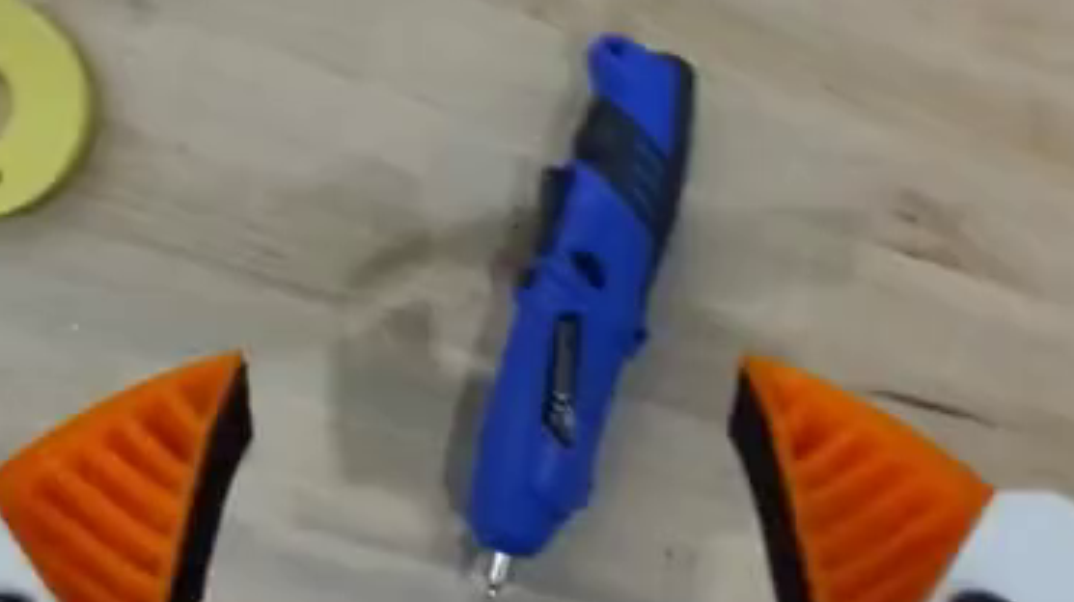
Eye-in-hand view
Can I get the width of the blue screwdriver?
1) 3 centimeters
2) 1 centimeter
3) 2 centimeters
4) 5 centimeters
4)
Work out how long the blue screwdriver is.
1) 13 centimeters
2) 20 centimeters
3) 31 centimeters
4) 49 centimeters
2)
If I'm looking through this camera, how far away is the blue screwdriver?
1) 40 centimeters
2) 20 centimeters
1)
